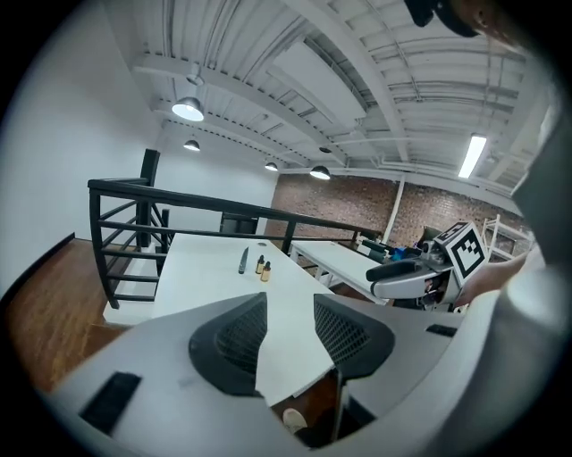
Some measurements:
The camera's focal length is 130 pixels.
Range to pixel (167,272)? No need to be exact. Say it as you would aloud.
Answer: three hundred forty-seven millimetres
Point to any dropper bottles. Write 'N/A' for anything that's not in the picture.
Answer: (261,267)
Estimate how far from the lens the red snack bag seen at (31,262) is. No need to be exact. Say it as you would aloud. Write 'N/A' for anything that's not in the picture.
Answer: N/A
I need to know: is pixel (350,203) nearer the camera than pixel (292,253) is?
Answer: no
